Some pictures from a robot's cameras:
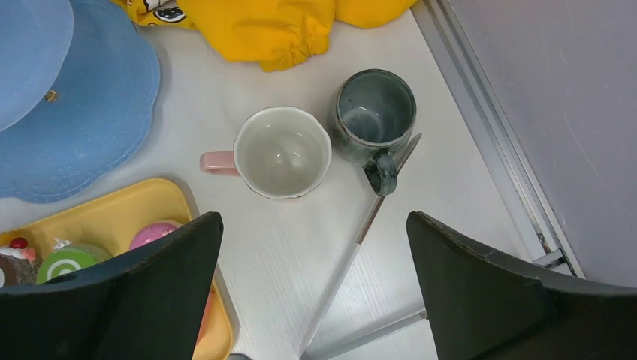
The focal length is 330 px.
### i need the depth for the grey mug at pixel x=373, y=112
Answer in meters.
0.390

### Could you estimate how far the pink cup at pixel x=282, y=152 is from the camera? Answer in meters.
0.310

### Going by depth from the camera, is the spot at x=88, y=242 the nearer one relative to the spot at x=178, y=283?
No

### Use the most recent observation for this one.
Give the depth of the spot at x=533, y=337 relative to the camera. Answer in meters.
0.064

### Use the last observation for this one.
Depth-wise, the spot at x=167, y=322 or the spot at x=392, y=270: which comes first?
spot at x=167, y=322

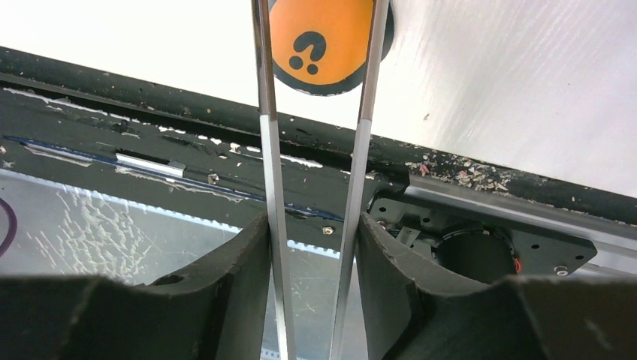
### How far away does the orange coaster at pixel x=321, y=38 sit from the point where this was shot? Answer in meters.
0.210

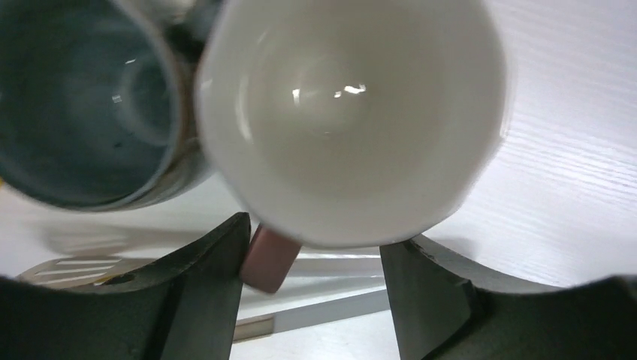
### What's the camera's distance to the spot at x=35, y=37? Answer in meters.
0.133

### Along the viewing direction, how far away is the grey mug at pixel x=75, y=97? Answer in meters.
0.163

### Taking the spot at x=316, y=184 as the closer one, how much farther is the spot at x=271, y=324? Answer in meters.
0.128

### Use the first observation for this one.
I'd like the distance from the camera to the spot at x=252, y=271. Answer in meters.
0.372

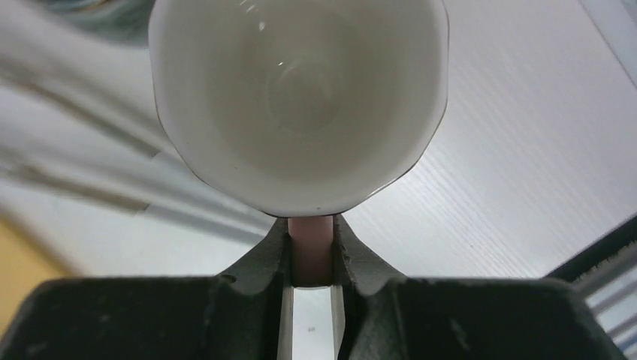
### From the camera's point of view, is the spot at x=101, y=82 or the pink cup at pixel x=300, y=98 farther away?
spot at x=101, y=82

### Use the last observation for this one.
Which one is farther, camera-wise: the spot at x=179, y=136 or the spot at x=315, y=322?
spot at x=315, y=322

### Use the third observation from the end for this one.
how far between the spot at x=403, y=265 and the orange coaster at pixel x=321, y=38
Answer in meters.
0.171

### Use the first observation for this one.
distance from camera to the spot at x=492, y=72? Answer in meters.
0.437

